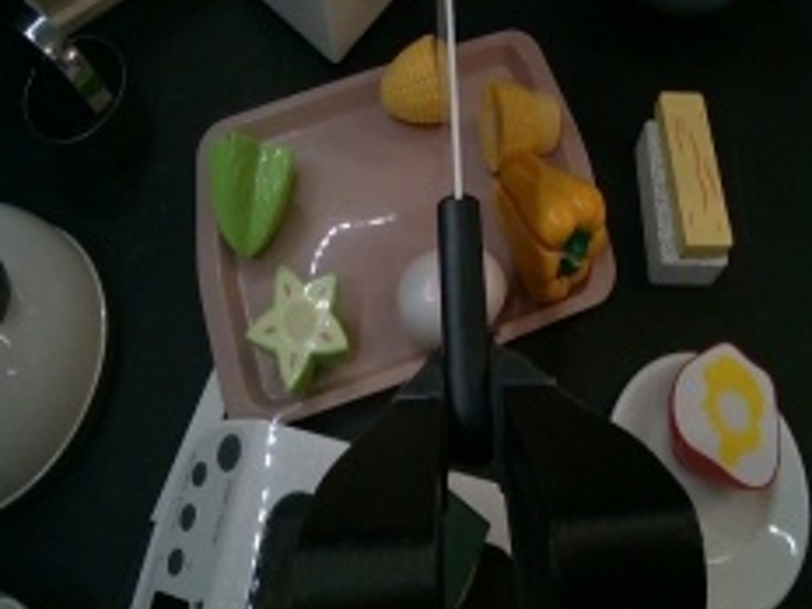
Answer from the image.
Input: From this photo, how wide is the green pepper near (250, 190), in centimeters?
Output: 3.6
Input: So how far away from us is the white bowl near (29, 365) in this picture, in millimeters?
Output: 227
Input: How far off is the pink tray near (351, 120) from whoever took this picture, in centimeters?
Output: 29.7
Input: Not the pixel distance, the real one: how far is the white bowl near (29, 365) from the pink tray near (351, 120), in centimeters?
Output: 16.9
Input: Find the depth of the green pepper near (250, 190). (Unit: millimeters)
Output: 265
